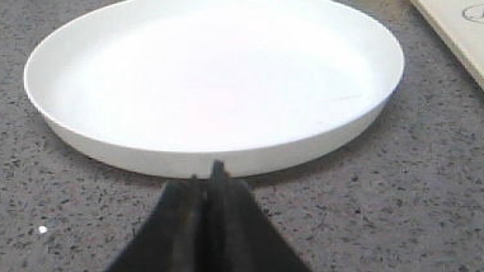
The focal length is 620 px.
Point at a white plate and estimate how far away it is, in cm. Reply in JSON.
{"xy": [215, 75], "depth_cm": 33.8}
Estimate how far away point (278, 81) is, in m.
0.327
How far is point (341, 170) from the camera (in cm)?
25.5
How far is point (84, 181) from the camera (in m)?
0.259
